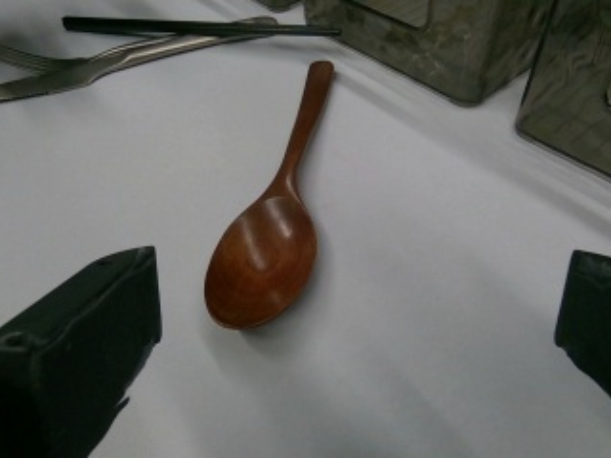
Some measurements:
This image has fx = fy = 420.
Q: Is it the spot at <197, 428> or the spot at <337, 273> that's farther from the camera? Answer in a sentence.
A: The more distant is the spot at <337, 273>.
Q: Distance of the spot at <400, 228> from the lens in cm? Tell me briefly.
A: 17.8 centimetres.
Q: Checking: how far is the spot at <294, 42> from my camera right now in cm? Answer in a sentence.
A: The spot at <294, 42> sits about 28.4 centimetres away.
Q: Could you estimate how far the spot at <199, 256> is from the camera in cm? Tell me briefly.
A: 18.0 centimetres or so.
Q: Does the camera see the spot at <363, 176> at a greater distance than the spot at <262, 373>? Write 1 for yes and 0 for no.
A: 1
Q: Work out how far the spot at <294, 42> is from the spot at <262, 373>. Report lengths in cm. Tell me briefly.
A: Best guess: 22.6 centimetres.
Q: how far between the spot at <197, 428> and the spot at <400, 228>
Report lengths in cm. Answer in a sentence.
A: The distance is about 10.9 centimetres.
